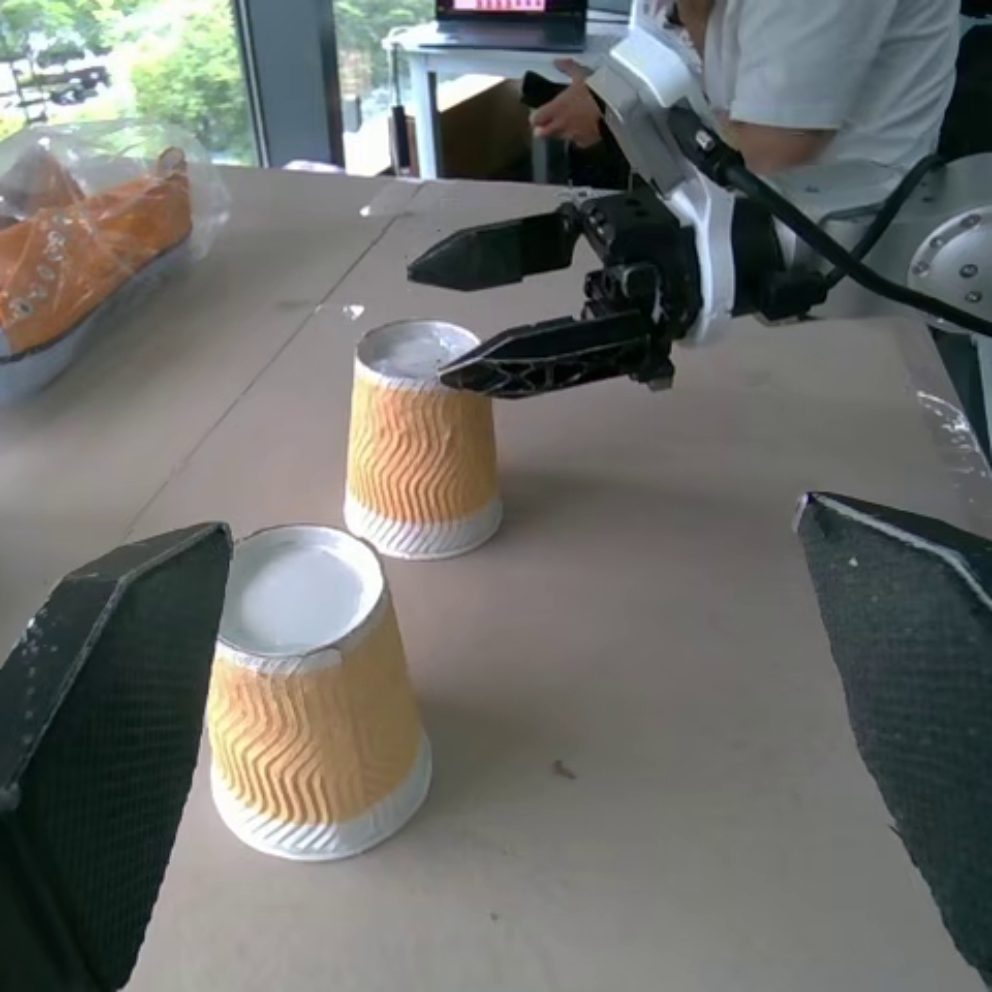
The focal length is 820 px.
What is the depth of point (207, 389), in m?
0.469
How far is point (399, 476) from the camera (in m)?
0.338
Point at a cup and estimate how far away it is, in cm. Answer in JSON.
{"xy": [319, 738], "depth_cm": 22.4}
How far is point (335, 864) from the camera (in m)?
0.249
